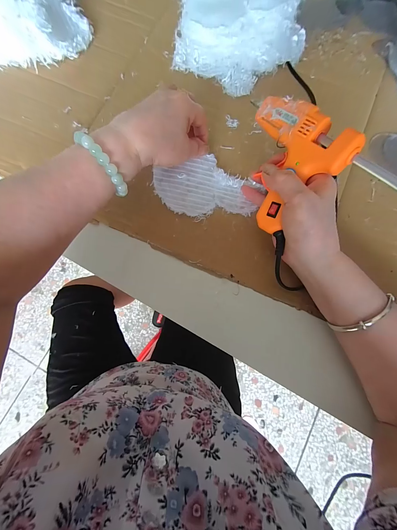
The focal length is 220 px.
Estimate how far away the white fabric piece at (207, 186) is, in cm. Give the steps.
Edge pixels: (155, 193), (260, 185)
Actual size ≈ 13.5 cm
Size in the image = √((260 - 155)² + (193 - 185)²) = 105 px
Depth = focal length × actual size / size in the image = 220 × 13.5 / 105 = 28.3 cm
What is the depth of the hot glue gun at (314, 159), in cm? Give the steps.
Edge pixels: (273, 96), (273, 233)
Actual size ≈ 14.9 cm
Size in the image = 233 - 96 = 137 px
Depth = focal length × actual size / size in the image = 220 × 14.9 / 137 = 23.9 cm
